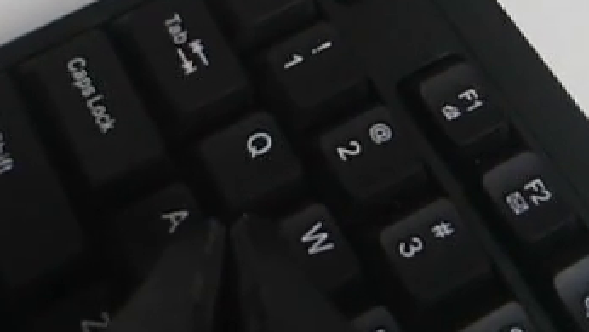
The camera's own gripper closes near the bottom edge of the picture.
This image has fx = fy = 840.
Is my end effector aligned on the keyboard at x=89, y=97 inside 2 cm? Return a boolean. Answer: False
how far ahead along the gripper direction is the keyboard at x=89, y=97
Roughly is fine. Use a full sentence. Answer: The along-axis distance from the fingertips to the keyboard at x=89, y=97 works out to 4 cm.
